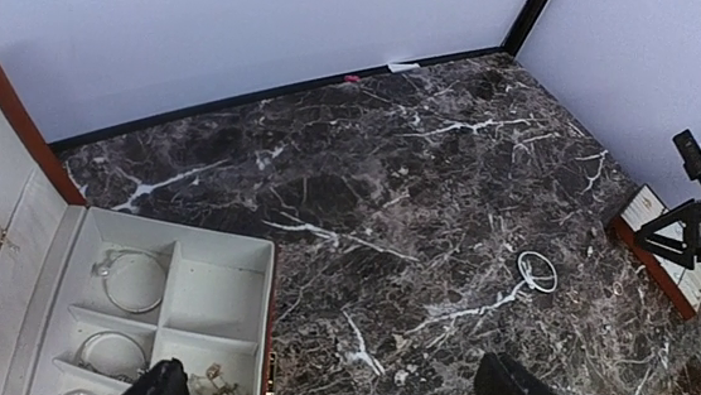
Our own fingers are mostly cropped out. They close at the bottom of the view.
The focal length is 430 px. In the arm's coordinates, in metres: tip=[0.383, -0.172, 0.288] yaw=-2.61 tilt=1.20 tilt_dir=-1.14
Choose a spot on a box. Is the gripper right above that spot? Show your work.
Box: pixel (56, 308)
Spot straight below the gripper: below the image
Gap right in the image ≈ -0.162 m
Gap up in the image ≈ 0.079 m
Image right, in the arm's axes = (cos(yaw), sin(yaw)) = (cos(-2.61), sin(-2.61)) = (-0.862, -0.507)
Image up, in the arm's axes = (-sin(yaw), cos(yaw)) = (0.507, -0.862)
Move = gap right × image right + gap up × image up = -0.162 × (-0.862, -0.507) + 0.079 × (0.507, -0.862) = (0.180, 0.014) m
New position = tip + move = (0.383, -0.172) + (0.180, 0.014) = (0.563, -0.158) m
Length of the move = √(0.180² + 0.014²) = 0.181 m
Lined up (within 0.02 m)? 0.181 ≥ 0.02, so no
